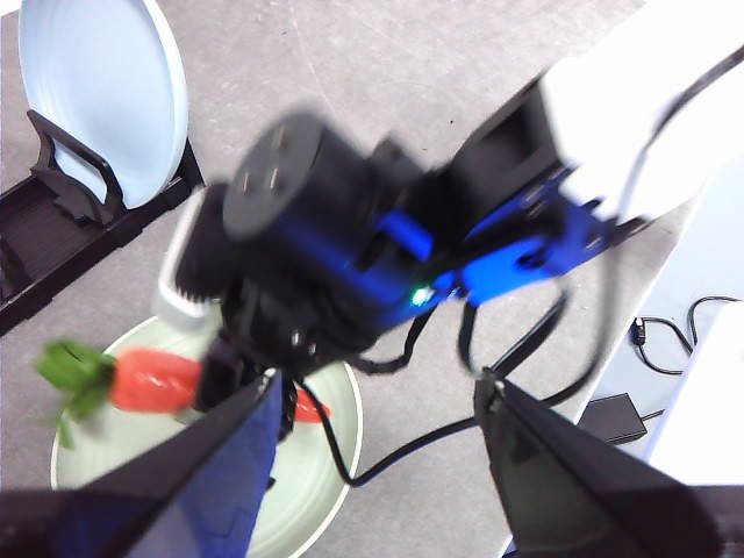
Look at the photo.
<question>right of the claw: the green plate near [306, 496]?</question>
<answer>No</answer>
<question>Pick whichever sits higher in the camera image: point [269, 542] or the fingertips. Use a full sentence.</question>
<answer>The fingertips are higher in the camera image.</answer>
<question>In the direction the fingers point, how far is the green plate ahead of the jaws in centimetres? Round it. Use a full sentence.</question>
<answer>Moving straight along its axis, the tool tip reaches the level of the green plate after 16 centimetres.</answer>
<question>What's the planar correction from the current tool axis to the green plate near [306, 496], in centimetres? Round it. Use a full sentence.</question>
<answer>To center the green plate near [306, 496] on the tool axis, the gripper moves 5 centimetres left and 19 centimetres down.</answer>
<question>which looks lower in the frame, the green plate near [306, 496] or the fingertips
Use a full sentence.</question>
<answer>In the frame, the green plate near [306, 496] appears lower than the fingertips.</answer>
